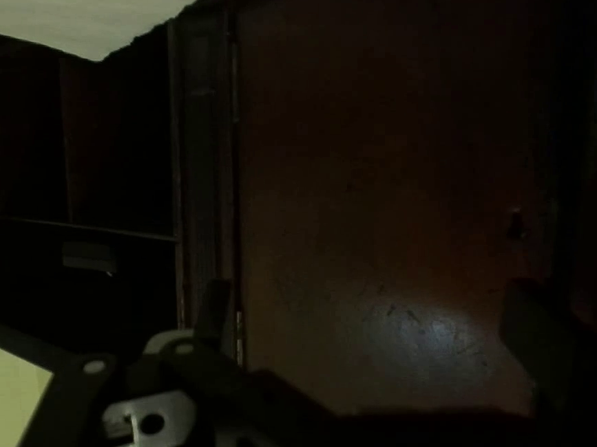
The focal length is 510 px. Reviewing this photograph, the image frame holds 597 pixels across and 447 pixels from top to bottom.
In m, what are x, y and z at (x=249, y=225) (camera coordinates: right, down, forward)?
(-0.026, 0.001, 0.265)

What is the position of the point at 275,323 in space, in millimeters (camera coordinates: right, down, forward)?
(-12, 52, 260)

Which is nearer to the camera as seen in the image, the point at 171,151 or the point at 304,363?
the point at 304,363

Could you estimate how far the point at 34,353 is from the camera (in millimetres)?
405

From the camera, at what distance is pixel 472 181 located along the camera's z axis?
18.8 centimetres

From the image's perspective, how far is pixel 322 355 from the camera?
9.54 inches

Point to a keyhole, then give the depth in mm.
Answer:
(516, 225), 179 mm

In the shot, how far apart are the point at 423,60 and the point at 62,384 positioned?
16.6 cm

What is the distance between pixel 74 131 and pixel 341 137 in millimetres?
227

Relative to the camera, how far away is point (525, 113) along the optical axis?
175 millimetres

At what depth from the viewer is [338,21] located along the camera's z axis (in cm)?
22.0

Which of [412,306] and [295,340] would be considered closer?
[412,306]

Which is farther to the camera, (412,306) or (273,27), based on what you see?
(273,27)

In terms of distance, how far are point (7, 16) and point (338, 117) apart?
21.0cm

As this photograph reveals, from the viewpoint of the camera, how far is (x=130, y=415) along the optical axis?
0.350 ft

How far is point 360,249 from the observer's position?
22.2 centimetres

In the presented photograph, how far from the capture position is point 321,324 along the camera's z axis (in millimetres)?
240

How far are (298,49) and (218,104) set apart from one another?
0.189 feet
